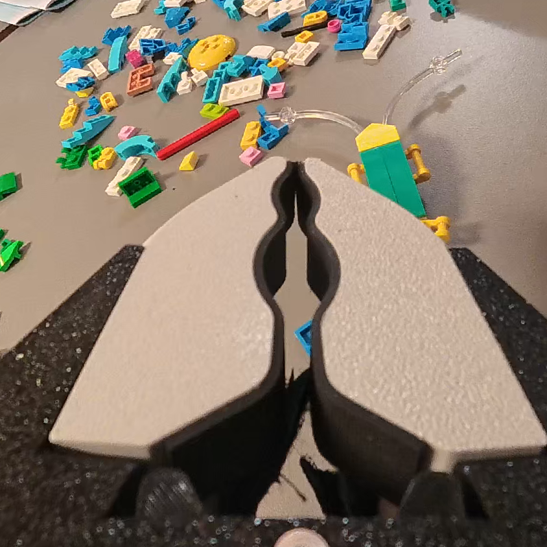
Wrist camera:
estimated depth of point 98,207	26.5 centimeters
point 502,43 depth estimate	22.5 centimeters
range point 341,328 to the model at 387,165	12.1 centimeters
